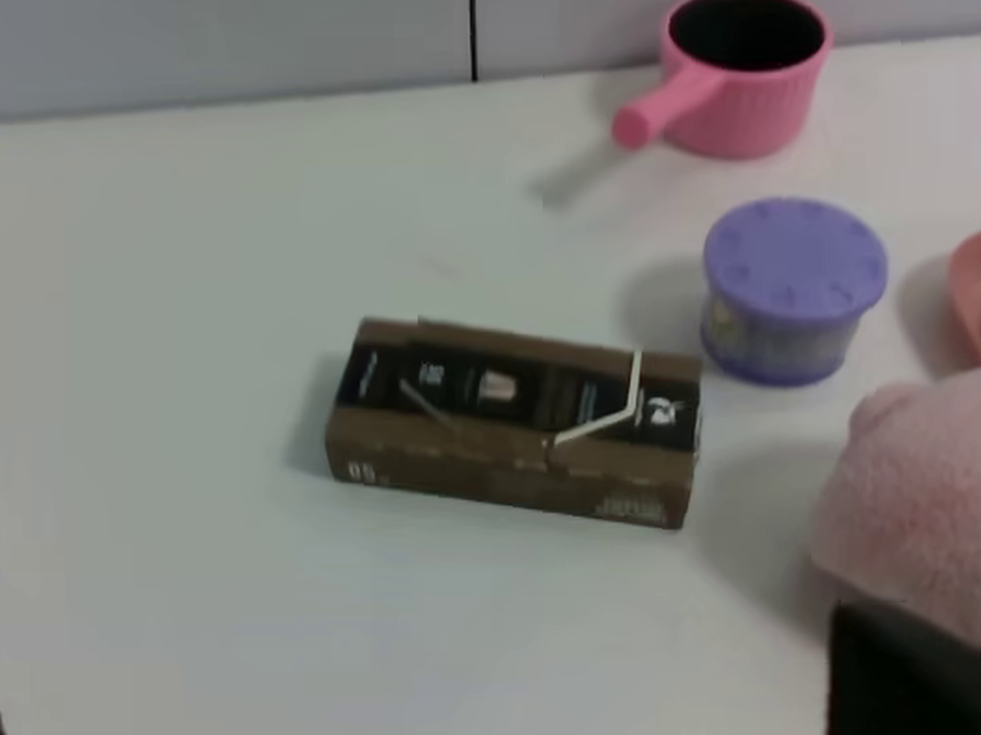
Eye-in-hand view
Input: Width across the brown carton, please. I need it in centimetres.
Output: 7.7 cm
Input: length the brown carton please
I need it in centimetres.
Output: 15.5 cm
